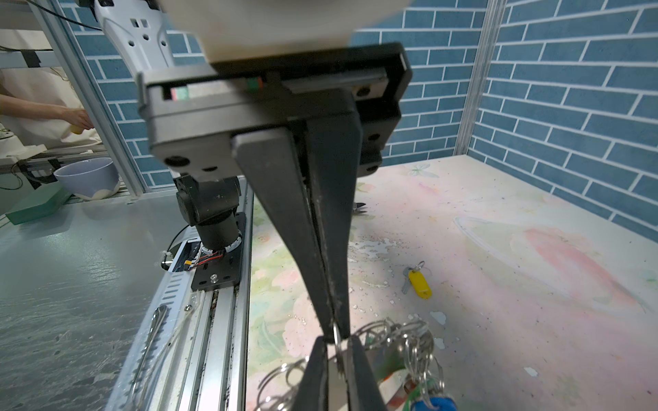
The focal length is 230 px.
Tell me the distance between pixel column 309, row 358 and the yellow plastic tag at column 418, row 281. In centimeters, please. Answer: I'd say 31.1cm.
How far off is the yellow plastic tag at column 418, row 281 from whoever took this picture, in centimeters? Answer: About 35.4cm.
Where along the depth axis is pixel column 309, row 358, counting from the camera, in centimeters? Answer: Roughly 7.9cm.
ok so pixel column 445, row 166 and pixel column 507, row 398, which one is further away from the camera in this shot Answer: Pixel column 445, row 166 is the farther one.
What distance is pixel column 417, row 209 from the camera at, in centimeters? Answer: 52.8cm or so.
